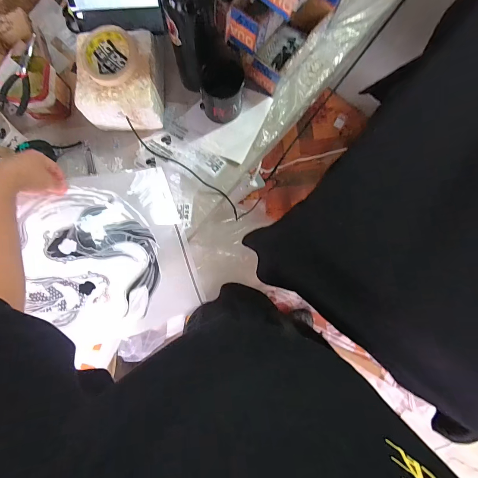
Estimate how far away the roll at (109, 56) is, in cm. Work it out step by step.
Opposite edges: (109, 25), (109, 86)
True size ≈ 10.5 cm
Apparent size = 86 − 25 = 61 px
Focal length ≈ 290 px
Distance = focal length × true size / apparent size = 290 × 10.5 / 61 = 49.9 cm
